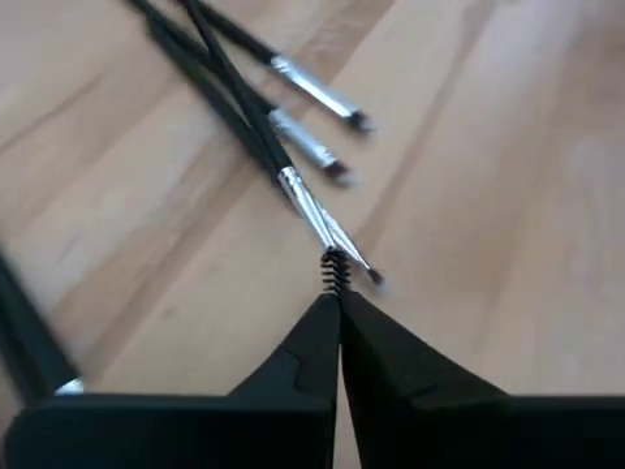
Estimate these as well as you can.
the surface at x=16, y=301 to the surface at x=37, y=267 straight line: 0.5 inches.
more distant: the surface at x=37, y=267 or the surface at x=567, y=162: The surface at x=567, y=162.
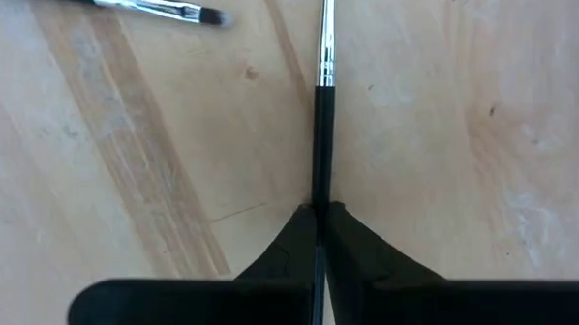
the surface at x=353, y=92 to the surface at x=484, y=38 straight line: 1.8 inches.
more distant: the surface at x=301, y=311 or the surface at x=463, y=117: The surface at x=463, y=117.
